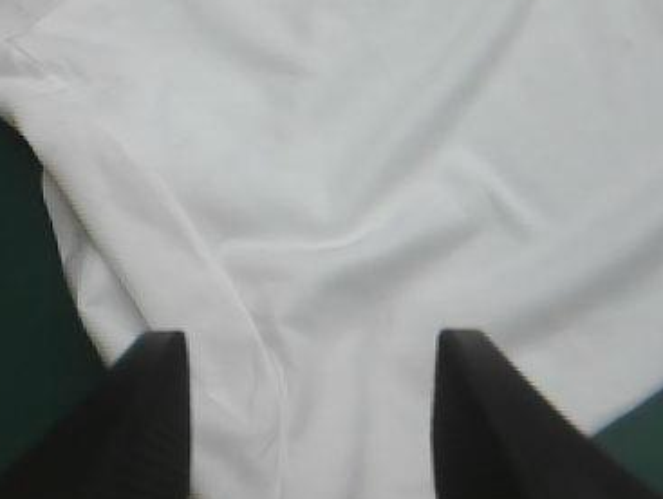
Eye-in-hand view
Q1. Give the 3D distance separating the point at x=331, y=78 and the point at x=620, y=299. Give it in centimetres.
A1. About 15.0 cm, straight-line.

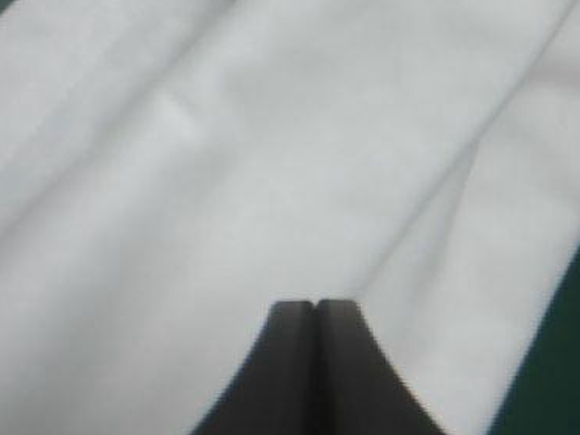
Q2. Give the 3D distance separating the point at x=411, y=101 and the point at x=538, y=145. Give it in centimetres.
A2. About 4.8 cm, straight-line.

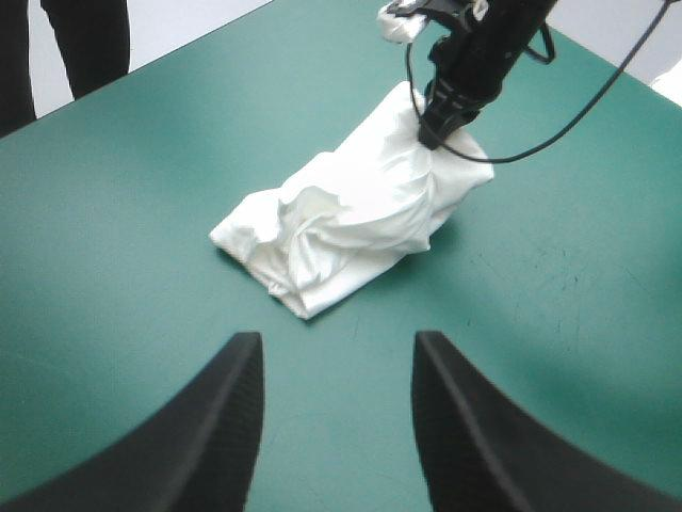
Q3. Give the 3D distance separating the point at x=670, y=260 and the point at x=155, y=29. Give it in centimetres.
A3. About 178.6 cm, straight-line.

